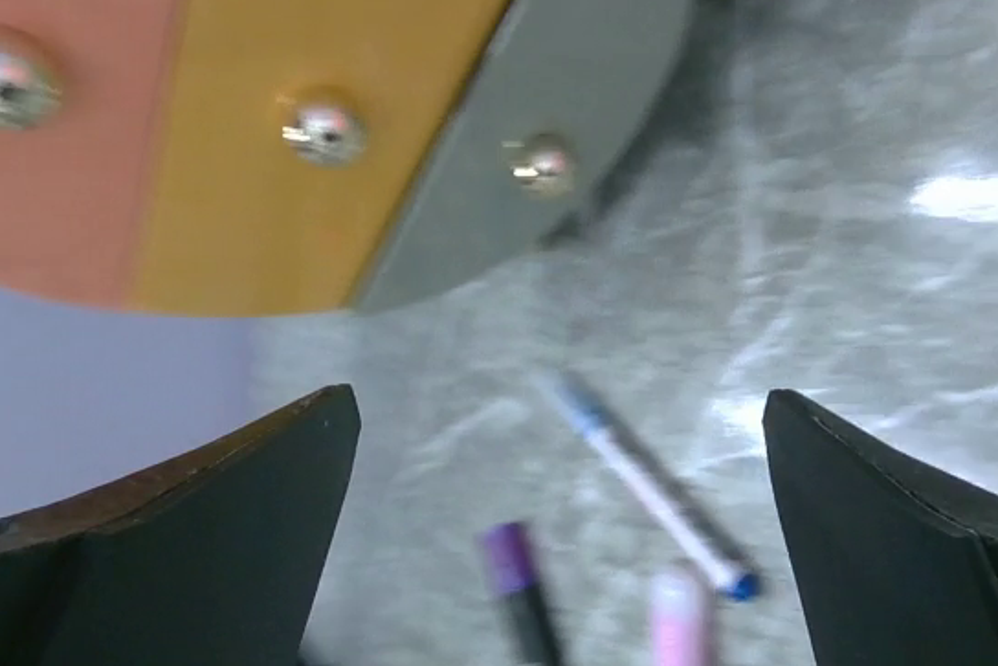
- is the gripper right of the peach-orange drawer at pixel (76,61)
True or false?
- true
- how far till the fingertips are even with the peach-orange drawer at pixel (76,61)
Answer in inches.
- around 3.0 inches
